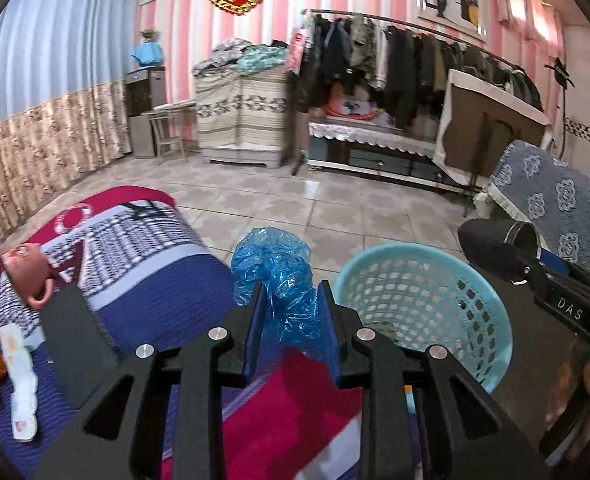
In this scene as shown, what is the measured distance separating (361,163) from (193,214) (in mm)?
1276

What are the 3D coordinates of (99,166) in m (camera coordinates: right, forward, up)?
(-2.085, 1.867, 0.751)

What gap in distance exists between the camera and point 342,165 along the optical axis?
1.805 meters

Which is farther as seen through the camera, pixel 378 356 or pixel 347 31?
pixel 347 31

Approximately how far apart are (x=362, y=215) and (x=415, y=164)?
778 mm

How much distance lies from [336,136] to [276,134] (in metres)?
0.452

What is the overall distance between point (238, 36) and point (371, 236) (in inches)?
82.40

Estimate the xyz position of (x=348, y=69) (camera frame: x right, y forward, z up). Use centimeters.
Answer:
(37.6, 134.2, 116.6)

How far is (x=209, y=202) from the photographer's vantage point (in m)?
1.401

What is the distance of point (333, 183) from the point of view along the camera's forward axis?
1.710m

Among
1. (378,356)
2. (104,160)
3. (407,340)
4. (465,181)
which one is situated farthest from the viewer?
(104,160)

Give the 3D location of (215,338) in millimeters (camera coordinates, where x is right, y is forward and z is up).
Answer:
(-25, 71, -32)

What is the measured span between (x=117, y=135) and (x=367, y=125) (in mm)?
2562

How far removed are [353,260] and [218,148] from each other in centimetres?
184.5

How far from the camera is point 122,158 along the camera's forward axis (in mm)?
2185

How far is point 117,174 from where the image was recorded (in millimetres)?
1796

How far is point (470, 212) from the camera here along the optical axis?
59.46 inches

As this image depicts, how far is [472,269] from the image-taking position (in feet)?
0.933

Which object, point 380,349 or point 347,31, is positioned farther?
point 347,31

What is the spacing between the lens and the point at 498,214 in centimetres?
58.2

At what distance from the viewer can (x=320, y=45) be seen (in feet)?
3.994

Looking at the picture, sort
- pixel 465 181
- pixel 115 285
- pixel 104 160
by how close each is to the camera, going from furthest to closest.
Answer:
1. pixel 104 160
2. pixel 465 181
3. pixel 115 285
